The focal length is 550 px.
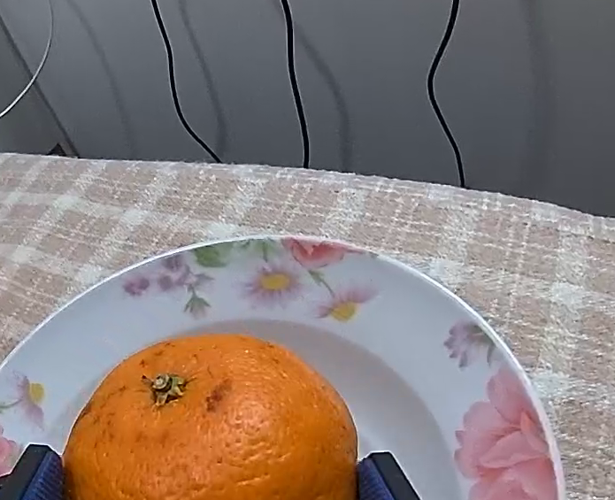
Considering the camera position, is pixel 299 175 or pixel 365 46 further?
pixel 365 46

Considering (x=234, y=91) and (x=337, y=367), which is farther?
(x=234, y=91)

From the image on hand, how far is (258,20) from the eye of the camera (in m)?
0.405

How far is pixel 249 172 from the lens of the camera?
26.7cm

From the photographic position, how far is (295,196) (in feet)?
0.808

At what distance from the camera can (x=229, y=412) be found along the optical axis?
103mm

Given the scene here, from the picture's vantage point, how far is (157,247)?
23.9cm

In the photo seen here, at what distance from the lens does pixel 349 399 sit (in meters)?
0.158

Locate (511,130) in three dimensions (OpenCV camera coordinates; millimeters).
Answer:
(159, -94, 395)

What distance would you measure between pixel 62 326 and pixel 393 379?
0.111m

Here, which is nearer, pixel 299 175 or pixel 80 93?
pixel 299 175

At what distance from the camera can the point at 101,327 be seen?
0.573 feet

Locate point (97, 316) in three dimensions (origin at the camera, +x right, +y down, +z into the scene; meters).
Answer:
(-0.071, 0.022, 0.175)

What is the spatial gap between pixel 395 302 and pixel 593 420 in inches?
3.05

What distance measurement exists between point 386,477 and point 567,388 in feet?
0.302

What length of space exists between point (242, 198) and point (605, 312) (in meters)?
0.165

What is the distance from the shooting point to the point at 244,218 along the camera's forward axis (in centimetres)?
24.3
